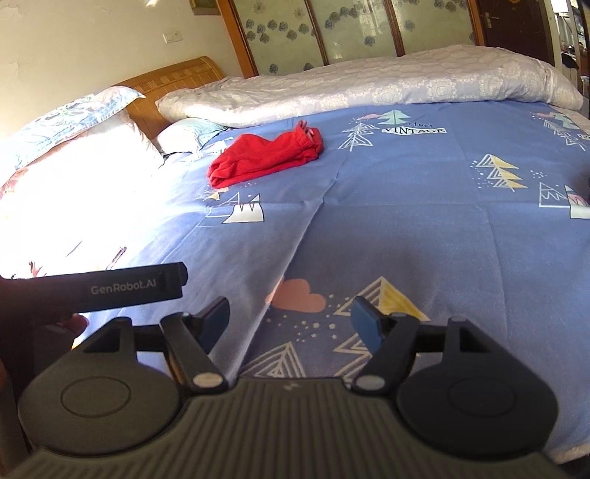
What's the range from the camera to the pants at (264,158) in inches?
It's roughly 24.4 inches from the lens.
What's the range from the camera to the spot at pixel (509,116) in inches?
It's roughly 21.4 inches from the lens.
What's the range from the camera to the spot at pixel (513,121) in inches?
It's roughly 20.3 inches from the lens.
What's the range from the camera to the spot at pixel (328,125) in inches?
It's roughly 30.7 inches from the lens.
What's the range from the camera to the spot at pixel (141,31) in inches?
It's roughly 47.8 inches from the lens.
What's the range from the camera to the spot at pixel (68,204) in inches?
It's roughly 27.1 inches from the lens.
